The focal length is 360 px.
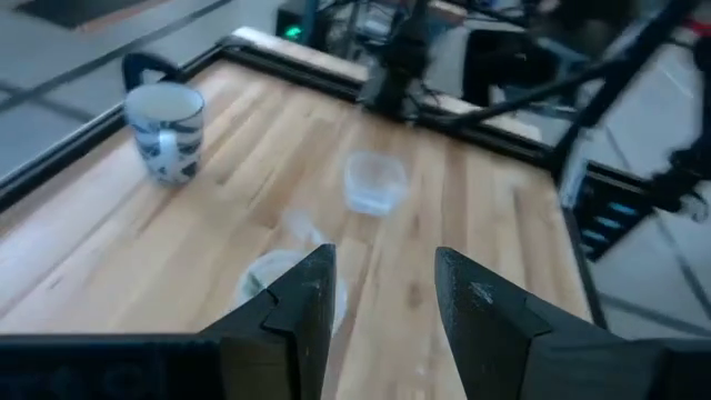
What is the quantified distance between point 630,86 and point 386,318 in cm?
62.1

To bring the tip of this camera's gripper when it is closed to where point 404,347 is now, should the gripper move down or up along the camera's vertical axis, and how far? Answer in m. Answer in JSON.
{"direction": "down", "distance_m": 0.141}

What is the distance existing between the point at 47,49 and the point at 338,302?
3.012 meters

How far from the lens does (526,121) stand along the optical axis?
882 millimetres

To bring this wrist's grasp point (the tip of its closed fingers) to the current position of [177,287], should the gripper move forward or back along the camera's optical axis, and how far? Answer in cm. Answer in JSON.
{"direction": "forward", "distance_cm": 27.6}

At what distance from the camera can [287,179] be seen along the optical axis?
0.546 metres

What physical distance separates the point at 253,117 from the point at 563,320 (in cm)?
64.1

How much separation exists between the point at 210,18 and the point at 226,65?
3.099 meters

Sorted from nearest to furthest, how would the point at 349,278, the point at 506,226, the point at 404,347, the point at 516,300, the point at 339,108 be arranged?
the point at 516,300 → the point at 404,347 → the point at 349,278 → the point at 506,226 → the point at 339,108

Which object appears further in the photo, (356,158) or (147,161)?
(356,158)

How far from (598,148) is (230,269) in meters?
0.760

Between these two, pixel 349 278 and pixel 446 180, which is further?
pixel 446 180

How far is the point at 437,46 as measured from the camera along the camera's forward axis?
70.3 cm

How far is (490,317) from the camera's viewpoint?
0.071 meters

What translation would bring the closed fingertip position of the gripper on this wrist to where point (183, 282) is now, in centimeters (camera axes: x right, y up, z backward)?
(-20.0, -6.8, -28.1)

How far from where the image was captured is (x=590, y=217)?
2.776 feet

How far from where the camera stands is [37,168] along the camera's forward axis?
42.9 cm

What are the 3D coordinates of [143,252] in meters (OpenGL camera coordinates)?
(-0.243, -0.056, -0.404)

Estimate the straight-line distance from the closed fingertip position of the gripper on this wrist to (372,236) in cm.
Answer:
39.7

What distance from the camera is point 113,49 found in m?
2.520

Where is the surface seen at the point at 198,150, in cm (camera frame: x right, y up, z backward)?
(-21.2, 7.0, -47.5)

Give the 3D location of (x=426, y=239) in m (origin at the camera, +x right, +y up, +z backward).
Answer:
(0.099, -0.053, -0.526)

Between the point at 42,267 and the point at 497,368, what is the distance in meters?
0.460

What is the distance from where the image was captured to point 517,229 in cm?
59.7

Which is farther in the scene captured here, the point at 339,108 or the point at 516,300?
the point at 339,108

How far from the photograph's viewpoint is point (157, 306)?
0.366 meters

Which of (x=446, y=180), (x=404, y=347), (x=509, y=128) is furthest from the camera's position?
(x=509, y=128)
